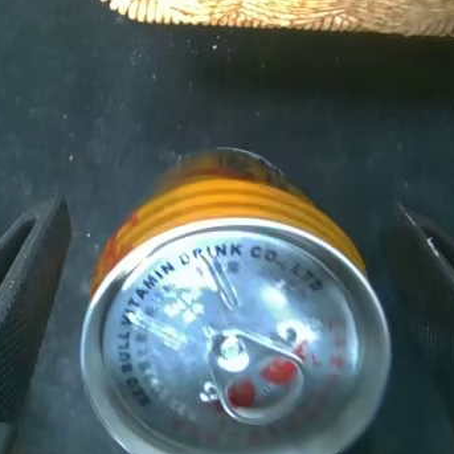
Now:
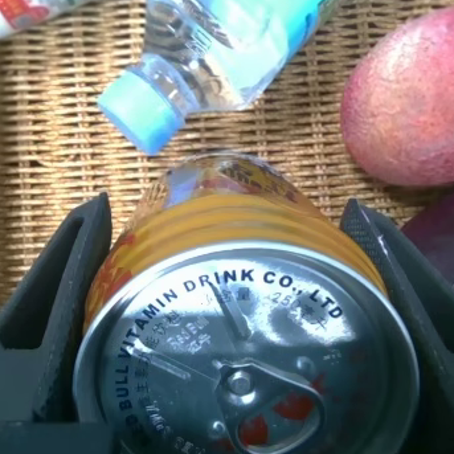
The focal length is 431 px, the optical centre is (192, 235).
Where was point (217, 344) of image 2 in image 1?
moved
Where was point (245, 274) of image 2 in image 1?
moved
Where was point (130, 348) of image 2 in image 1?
moved
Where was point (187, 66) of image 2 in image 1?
out of view
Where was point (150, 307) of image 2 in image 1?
moved
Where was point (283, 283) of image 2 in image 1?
moved
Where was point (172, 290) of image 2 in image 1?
moved
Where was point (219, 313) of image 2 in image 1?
moved
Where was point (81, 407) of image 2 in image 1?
on the gripper
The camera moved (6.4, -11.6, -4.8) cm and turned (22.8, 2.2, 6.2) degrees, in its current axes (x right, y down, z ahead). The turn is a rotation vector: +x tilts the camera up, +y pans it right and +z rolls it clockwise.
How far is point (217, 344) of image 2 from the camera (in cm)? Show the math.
In image 1: it moved, so can't triangulate
Depth by eye ≈ 8.0 cm
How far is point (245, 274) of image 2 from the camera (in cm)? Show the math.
In image 1: it moved, so can't triangulate
Depth by eye ≈ 7.8 cm
